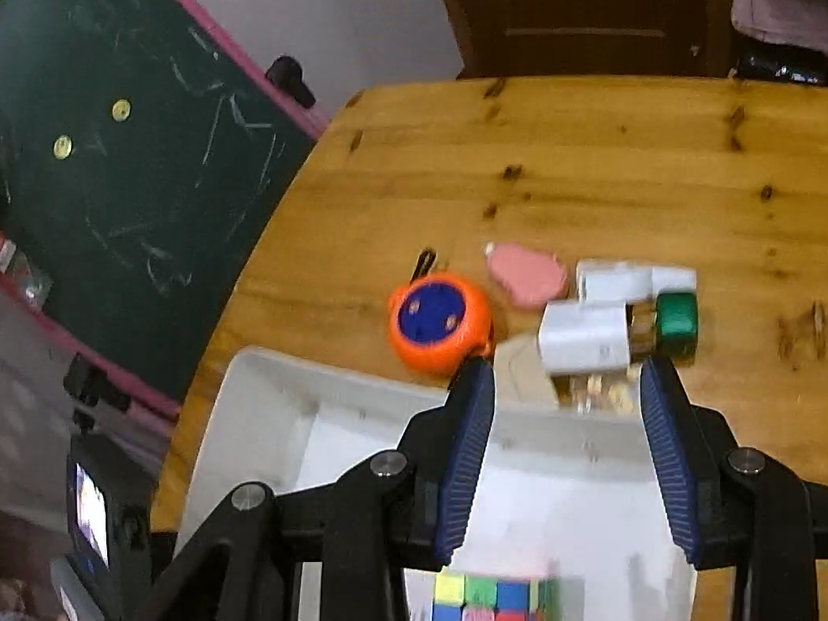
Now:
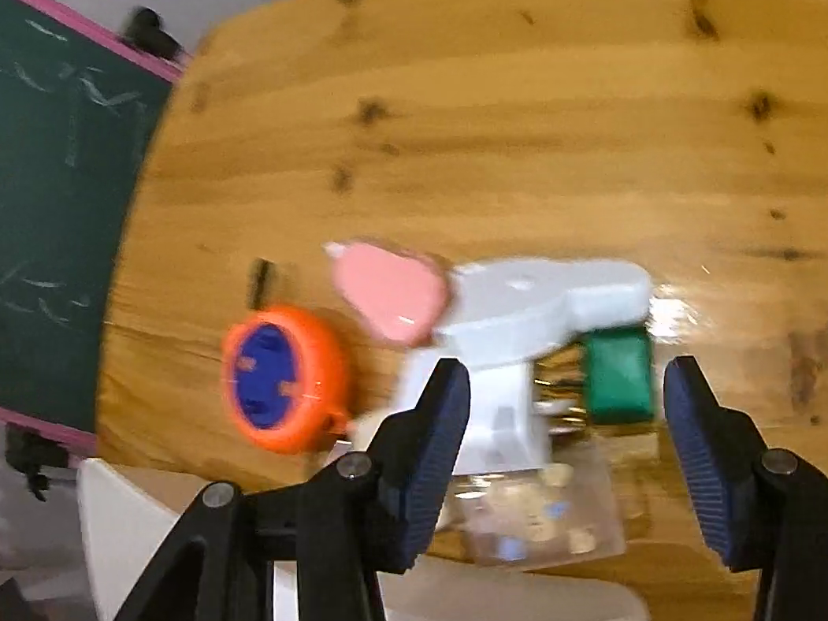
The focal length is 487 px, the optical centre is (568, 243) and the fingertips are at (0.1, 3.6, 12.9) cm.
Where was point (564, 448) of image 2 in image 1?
[639, 362]
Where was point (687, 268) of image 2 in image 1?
[716, 278]
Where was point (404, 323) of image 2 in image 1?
[538, 291]
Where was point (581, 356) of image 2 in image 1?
[653, 308]
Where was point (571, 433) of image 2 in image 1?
[642, 353]
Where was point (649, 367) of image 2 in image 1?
[695, 318]
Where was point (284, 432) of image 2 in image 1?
[441, 348]
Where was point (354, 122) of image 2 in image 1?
[498, 177]
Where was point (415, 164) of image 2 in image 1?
[544, 207]
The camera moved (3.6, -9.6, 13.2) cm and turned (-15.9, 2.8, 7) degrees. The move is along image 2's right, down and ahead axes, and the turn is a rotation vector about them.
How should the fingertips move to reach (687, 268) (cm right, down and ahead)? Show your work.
In image 1: (716, 278)
Lens distortion: small
Corrected for the turn = (716, 278) rotated by (15.9, -2.8, -7) degrees = (688, 125)
Shift in y = 125 - 268 = -143 px
Pixels from centre = 125 - 243 = -118 px
Depth = (focal length * move down - pixels from centre * move ahead) / shift = (487 * (-9.6) - (-118) * 13.2) / (-143) = (-4675.2 - (-1557.6)) / (-143) = -3117.6 / (-143) = 21.8 cm
Right of the camera = (x - centre x) * depth / focal length = (687 - 568) * 21.8 / 487 = 5.3 cm
Down from the camera = (y - centre y) * depth / focal length = (268 - 243) * 21.8 / 487 = 1.1 cm
From the fingertips = (right, down, depth) - fingertips = (5.3, 1.1, 21.8) - (0.1, 3.6, 12.9) = (5.2, -2.5, 8.9) cm
Would closing now pinch that exact spot? no
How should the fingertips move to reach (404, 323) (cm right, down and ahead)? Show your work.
In image 1: (538, 291)
Lens distortion: small
Corrected for the turn = (538, 291) rotated by (15.9, -2.8, -7) degrees = (511, 160)
Shift in y = 160 - 323 = -163 px
Pixels from centre = 160 - 243 = -83 px
Depth = (focal length * move down - pixels from centre * move ahead) / shift = (487 * (-9.6) - (-83) * 13.2) / (-163) = (-4675.2 - (-1095.6)) / (-163) = -3579.6 / (-163) = 22.0 cm
Right of the camera: about -7.8 cm
Down from the camera: about 3.8 cm
From the fingertips = (right, down, depth) - fingertips = (-7.8, 3.8, 22.0) - (0.1, 3.6, 12.9) = (-7.9, 0.2, 9.1) cm
Would closing now pinch that exact spot? no
